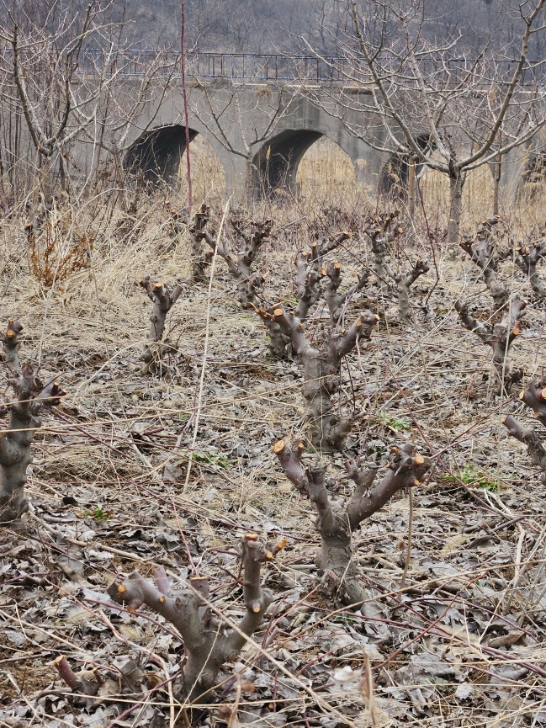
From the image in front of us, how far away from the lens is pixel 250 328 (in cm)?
634

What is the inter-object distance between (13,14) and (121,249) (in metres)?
2.26

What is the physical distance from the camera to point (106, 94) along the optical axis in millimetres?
10429

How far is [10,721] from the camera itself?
76.6 inches

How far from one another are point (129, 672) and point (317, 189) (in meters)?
14.0

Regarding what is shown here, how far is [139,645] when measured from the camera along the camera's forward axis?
2.24 meters

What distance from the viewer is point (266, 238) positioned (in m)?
8.64

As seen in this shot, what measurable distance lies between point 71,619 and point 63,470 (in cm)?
126

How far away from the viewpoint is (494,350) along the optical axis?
4665mm

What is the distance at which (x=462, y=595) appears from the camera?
2.67 metres

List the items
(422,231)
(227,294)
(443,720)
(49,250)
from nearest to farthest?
(443,720) < (49,250) < (227,294) < (422,231)

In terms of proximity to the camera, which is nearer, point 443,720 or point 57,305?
point 443,720

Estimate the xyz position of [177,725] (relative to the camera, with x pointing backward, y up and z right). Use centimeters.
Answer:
(-198, -91, -24)

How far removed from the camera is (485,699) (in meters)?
2.10

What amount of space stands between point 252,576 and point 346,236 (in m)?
4.32

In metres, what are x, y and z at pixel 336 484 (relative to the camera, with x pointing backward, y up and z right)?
(-3.56, -0.55, 0.29)

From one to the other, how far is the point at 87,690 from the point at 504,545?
1.68 meters

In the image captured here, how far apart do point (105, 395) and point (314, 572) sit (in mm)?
2281

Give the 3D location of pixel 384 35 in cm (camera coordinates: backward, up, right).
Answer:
(-722, 300, 102)

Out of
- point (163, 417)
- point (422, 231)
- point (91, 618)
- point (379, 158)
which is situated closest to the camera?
point (91, 618)

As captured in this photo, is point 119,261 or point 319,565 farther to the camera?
point 119,261

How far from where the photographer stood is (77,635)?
2.36 metres

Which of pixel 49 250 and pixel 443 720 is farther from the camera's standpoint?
pixel 49 250
